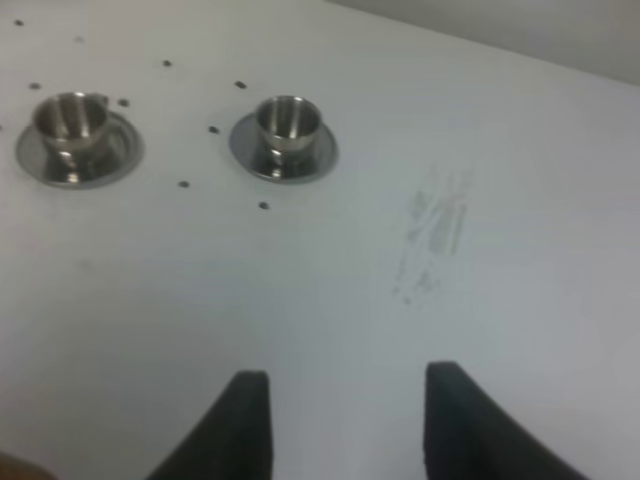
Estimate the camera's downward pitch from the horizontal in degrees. 48
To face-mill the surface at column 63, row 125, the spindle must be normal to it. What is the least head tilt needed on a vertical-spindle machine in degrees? 38
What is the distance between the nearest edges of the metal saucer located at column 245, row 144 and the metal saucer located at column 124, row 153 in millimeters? 73
